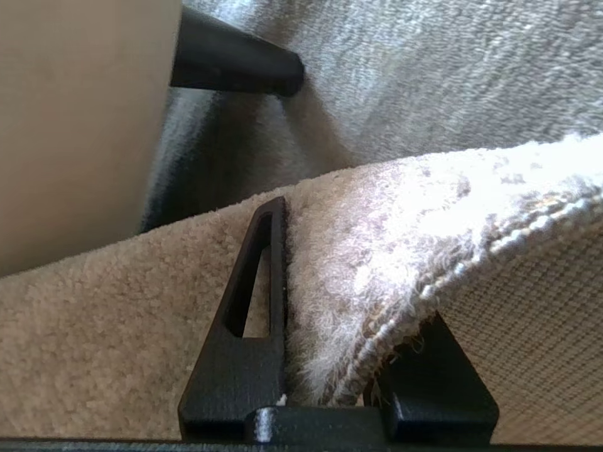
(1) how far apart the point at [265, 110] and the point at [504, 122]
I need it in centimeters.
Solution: 24.7 cm
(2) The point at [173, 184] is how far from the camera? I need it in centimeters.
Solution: 60.0 cm
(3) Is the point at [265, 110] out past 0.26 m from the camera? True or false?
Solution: true
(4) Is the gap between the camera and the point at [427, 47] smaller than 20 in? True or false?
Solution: true
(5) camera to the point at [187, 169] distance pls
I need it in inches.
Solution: 22.1 in
